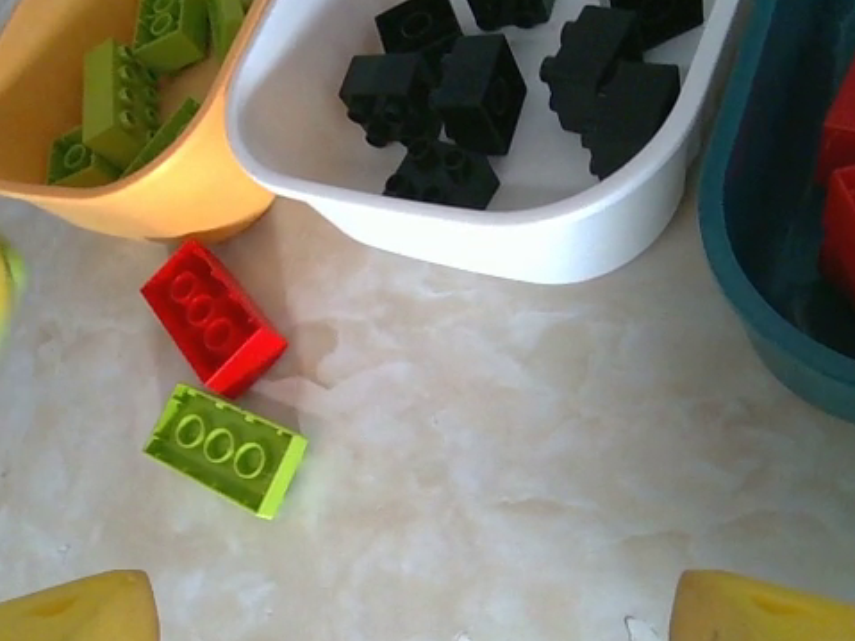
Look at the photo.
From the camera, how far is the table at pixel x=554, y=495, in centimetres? Approx. 22.0 centimetres
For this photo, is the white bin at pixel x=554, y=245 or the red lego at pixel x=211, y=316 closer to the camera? The white bin
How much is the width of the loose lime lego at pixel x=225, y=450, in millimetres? Approx. 31 millimetres
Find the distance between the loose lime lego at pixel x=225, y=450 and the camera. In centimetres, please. Approx. 26.4 centimetres
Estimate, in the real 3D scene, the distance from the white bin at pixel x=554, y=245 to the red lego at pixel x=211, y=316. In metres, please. Approx. 0.141 metres
